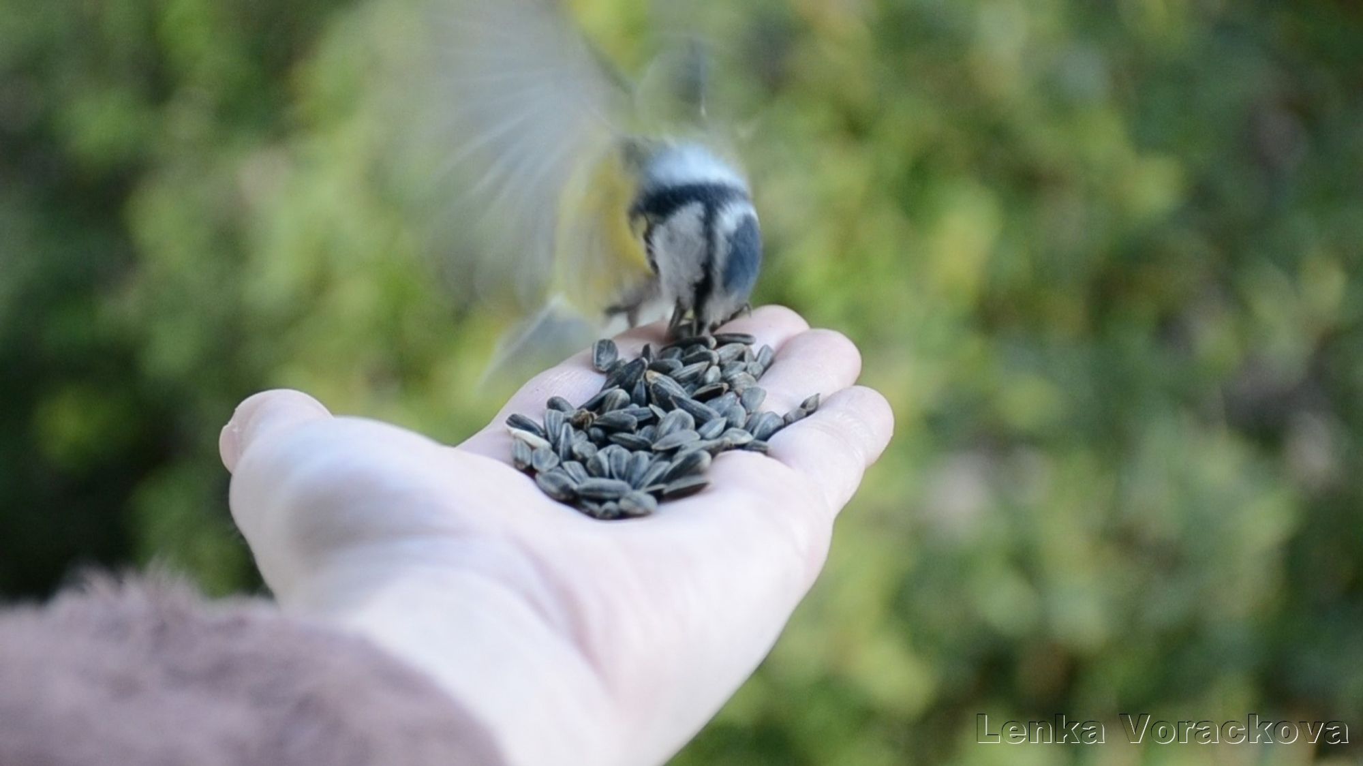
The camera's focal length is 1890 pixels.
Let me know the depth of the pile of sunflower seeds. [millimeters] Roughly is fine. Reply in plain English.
The z-distance from the camera to the pile of sunflower seeds is 395 mm.
